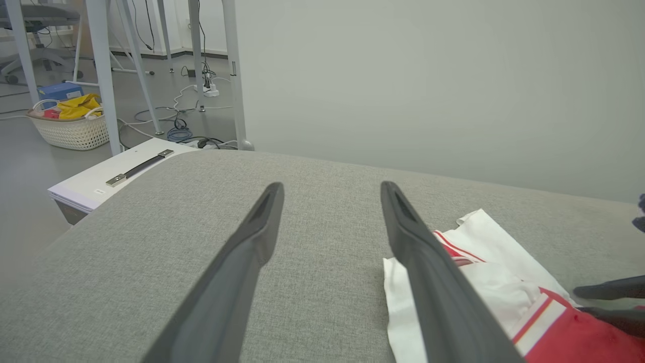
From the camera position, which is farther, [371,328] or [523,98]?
[523,98]

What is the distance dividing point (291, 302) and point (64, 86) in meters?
1.59

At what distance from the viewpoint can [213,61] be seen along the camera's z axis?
9.240 ft

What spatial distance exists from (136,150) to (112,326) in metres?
0.73

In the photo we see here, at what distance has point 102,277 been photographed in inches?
8.63

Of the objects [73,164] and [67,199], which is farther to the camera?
[73,164]

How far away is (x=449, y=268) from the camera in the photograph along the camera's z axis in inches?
2.53

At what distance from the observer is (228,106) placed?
64.29 inches

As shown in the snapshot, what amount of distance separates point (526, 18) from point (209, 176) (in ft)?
2.09

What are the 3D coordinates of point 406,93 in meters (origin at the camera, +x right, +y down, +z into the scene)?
(0.194, -0.183, 0.565)

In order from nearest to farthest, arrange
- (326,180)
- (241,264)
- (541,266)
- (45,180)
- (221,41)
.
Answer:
(241,264) < (541,266) < (326,180) < (45,180) < (221,41)

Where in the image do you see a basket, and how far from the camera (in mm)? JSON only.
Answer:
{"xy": [71, 129], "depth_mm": 957}

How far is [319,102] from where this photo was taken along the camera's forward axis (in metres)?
0.61

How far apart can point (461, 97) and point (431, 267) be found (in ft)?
1.94

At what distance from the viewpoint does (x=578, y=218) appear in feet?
1.14

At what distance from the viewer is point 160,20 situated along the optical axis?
6.636 ft

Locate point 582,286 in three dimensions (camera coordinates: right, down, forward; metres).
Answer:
(0.270, 0.118, 0.241)

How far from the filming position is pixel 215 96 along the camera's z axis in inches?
70.51
